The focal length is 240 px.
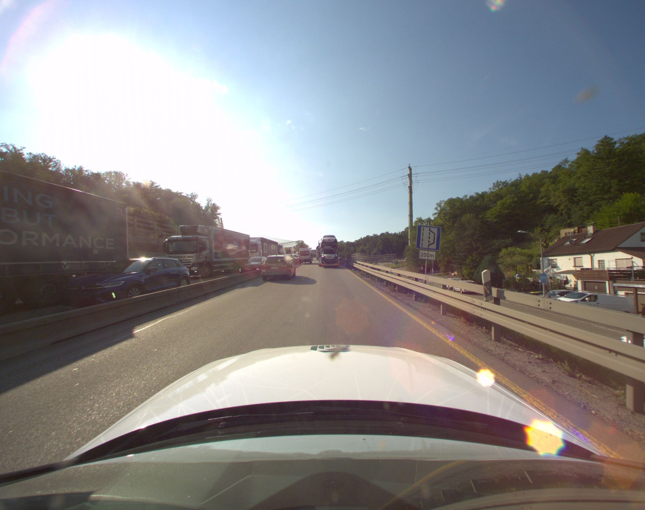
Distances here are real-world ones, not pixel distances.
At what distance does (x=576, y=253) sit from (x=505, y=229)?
1787 inches

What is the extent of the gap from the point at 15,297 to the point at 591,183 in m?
70.8

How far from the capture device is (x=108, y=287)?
714cm

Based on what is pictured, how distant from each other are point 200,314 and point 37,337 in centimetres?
281

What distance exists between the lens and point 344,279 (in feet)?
49.4

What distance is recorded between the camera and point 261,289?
1121 centimetres

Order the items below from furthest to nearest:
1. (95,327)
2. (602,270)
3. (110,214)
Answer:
1. (602,270)
2. (110,214)
3. (95,327)

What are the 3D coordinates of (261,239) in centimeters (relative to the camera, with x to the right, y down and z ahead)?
(-900, -187, 3290)

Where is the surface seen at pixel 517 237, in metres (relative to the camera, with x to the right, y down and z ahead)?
(54.54, -4.41, 69.00)

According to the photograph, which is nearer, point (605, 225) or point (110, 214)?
point (110, 214)

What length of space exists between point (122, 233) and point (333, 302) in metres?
9.86

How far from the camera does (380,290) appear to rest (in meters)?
10.1

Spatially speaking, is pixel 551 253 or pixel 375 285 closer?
pixel 375 285

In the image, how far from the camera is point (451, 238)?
70.5 meters

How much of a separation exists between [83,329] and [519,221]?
89688mm

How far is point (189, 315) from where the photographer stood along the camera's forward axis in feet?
20.6

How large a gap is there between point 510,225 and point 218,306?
8770 cm

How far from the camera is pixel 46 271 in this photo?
7.63 meters

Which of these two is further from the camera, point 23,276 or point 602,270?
point 602,270

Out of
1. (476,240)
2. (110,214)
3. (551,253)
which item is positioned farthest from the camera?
(476,240)

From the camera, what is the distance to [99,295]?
277 inches

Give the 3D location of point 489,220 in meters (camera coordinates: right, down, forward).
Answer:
(49.82, -10.15, 73.94)

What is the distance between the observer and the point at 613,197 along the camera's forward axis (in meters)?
40.2
